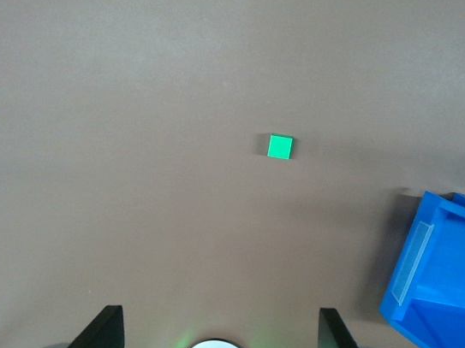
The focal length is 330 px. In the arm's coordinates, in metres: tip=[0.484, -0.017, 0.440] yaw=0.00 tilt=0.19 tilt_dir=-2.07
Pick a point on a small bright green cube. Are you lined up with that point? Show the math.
Small bright green cube: at (280, 144)
Spot straight below the gripper: (259, 176)
Offset right in the picture ≈ 0.035 m
Offset up in the picture ≈ 0.057 m
Picture right, in the arm's axes = (cos(yaw), sin(yaw)) = (cos(0.00), sin(0.00)) = (1.000, 0.000)
Picture up, in the arm's axes = (-sin(yaw), cos(yaw)) = (0.000, 1.000)
Move = offset right × picture right + offset up × picture up = 0.035 × (1.000, 0.000) + 0.057 × (0.000, 1.000) = (0.035, 0.057) m
Target = tip + move = (0.484, -0.017) + (0.035, 0.057) = (0.519, 0.040) m
Length of the move = √(0.035² + 0.057²) = 0.067 m
Lined up (within 0.02 m)? 0.067 ≥ 0.02, so no
